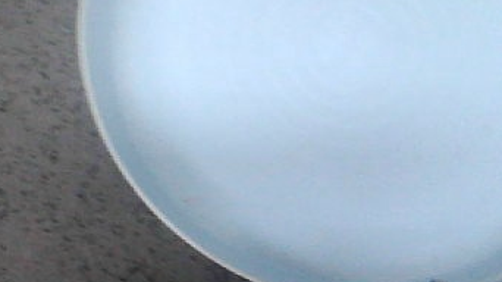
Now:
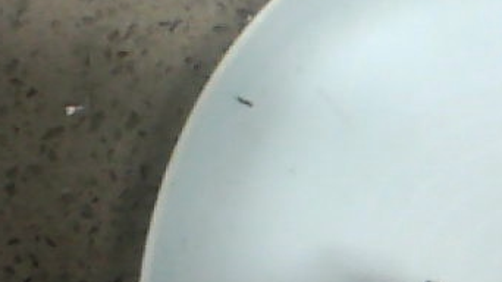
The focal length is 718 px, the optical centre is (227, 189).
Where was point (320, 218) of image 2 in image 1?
[194, 8]
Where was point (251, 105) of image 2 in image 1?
out of view
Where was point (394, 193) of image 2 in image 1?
out of view
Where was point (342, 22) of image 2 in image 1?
out of view
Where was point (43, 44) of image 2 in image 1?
out of view
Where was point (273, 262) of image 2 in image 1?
[169, 35]
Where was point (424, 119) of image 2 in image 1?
out of view
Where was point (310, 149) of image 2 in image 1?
out of view
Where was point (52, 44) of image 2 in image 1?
out of view
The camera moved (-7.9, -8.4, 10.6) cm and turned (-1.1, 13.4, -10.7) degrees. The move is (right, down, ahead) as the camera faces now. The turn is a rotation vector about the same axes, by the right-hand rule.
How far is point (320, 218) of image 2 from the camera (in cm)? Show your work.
Same point in image 1: (194, 8)
Lens distortion: small
Without the rotation = (194, 8) rotated by (1.1, -13.4, 10.7) degrees = (59, -32)
Shift in x = 59 − 320 = -261 px
Pixels from centre = 59 − 227 = -168 px
Depth = (focal length × move right − pixels from centre × move ahead) ÷ shift = (718 × (-7.9) − (-168) × 10.6) ÷ (-261) = (-5672.2 − (-1780.8)) ÷ (-261) = -3891.4 ÷ (-261) = 14.9 cm
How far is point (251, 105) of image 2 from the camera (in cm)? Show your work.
Same point in image 1: out of view, so can't triangulate
Depth ≈ 13.7 cm
